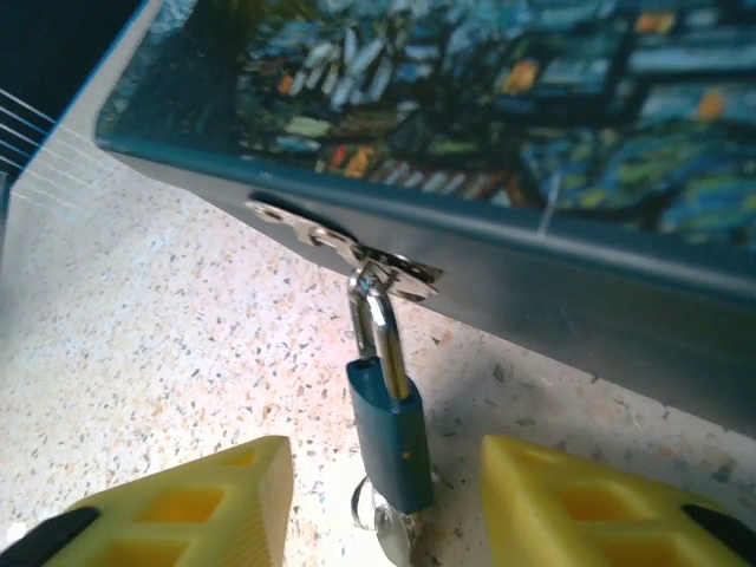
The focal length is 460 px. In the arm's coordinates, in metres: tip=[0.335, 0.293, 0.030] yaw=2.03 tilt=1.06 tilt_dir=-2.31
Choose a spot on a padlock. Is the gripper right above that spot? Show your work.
Padlock: pixel (389, 431)
Where the gripper would land: (386, 459)
Offset right in the image: about 0.005 m
Offset up in the image: about 0.004 m
Image right, in the arm's axes = (cos(yaw), sin(yaw)) = (cos(2.03), sin(2.03)) = (-0.443, 0.896)
Image up, in the arm's axes = (-sin(yaw), cos(yaw)) = (-0.896, -0.443)
Move = offset right * image right + offset up * image up = 0.005 * (-0.443, 0.896) + 0.004 * (-0.896, -0.443) = (-0.006, 0.003) m
Target = tip + move = (0.335, 0.293) + (-0.006, 0.003) = (0.329, 0.296) m
Length of the move = sqrt((-0.006)^2 + 0.003^2) = 0.007 m
Lined up (within 0.02 m)? 0.007 < 0.02, so yes
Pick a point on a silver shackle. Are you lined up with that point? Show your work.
Silver shackle: pixel (378, 325)
Where the gripper would land: (386, 459)
Offset right in the image: about 0.010 m
Offset up in the image: about 0.021 m
Image right, in the arm's axes = (cos(yaw), sin(yaw)) = (cos(2.03), sin(2.03)) = (-0.443, 0.896)
Image up, in the arm's axes = (-sin(yaw), cos(yaw)) = (-0.896, -0.443)
Move = offset right * image right + offset up * image up = 0.010 * (-0.443, 0.896) + 0.021 * (-0.896, -0.443) = (-0.023, 0.000) m
Target = tip + move = (0.335, 0.293) + (-0.023, 0.000) = (0.312, 0.293) m
Length of the move = sqrt((-0.023)^2 + 0.000^2) = 0.023 m
Lined up (within 0.02 m)? 0.023 >= 0.02, so no
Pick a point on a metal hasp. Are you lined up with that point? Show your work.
Metal hasp: pixel (354, 253)
Where the gripper would land: (386, 459)
Offset right in the image: about 0.009 m (as if seen from straight overhead; perspective puts the point's pixel left of the landing spot)
Offset up in the image: about 0.034 m
Image right, in the arm's axes = (cos(yaw), sin(yaw)) = (cos(2.03), sin(2.03)) = (-0.443, 0.896)
Image up, in the arm's axes = (-sin(yaw), cos(yaw)) = (-0.896, -0.443)
Move = offset right * image right + offset up * image up = 0.009 * (-0.443, 0.896) + 0.034 * (-0.896, -0.443) = (-0.034, -0.007) m
Target = tip + move = (0.335, 0.293) + (-0.034, -0.007) = (0.301, 0.286) m
Length of the move = sqrt((-0.034)^2 + (-0.007)^2) = 0.035 m
Lined up (within 0.02 m)? 0.035 >= 0.02, so no
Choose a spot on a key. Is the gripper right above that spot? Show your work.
Key: pixel (384, 525)
Where the gripper would land: (386, 459)
Offset right in the image: about -0.015 m
Offset up in the image: about -0.012 m
Image right, in the arm's axes = (cos(yaw), sin(yaw)) = (cos(2.03), sin(2.03)) = (-0.443, 0.896)
Image up, in the arm's axes = (-sin(yaw), cos(yaw)) = (-0.896, -0.443)
Move = offset right * image right + offset up * image up = -0.015 * (-0.443, 0.896) + (-0.012) * (-0.896, -0.443) = (0.017, -0.008) m
Target = tip + move = (0.335, 0.293) + (0.017, -0.008) = (0.352, 0.285) m
Length of the move = sqrt(0.017^2 + (-0.008)^2) = 0.019 m
Lined up (within 0.02 m)? 0.019 < 0.02, so yes
